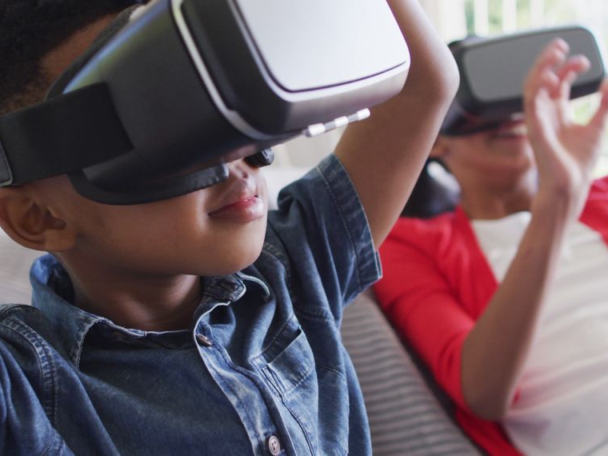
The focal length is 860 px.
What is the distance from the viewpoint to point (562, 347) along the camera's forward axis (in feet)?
3.89

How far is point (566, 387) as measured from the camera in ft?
3.78

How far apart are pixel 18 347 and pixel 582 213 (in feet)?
3.16

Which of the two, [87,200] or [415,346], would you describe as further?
[415,346]

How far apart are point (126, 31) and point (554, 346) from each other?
874mm

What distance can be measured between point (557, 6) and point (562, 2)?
0.05ft

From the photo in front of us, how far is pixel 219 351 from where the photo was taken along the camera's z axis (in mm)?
692

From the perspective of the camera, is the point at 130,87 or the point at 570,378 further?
the point at 570,378

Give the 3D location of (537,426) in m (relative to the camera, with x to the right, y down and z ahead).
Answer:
(0.31, 0.26, 1.15)

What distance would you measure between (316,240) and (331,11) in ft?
1.08

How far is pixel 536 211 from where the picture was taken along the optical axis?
110 centimetres

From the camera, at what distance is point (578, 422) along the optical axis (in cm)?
113

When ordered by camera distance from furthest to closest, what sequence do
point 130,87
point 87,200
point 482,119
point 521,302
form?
point 482,119
point 521,302
point 87,200
point 130,87

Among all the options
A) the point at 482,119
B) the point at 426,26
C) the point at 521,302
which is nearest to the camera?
the point at 426,26

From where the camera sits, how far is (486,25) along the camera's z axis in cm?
207

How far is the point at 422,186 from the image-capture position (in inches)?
58.9

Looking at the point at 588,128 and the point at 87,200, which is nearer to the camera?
the point at 87,200

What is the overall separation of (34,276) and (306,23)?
362 millimetres

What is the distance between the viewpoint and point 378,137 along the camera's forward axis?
77cm

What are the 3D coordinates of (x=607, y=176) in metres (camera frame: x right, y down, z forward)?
(0.49, -0.08, 1.41)

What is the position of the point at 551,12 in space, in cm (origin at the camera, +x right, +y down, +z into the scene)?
(59, -52, 210)

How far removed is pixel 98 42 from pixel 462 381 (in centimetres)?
74

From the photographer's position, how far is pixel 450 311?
47.5 inches
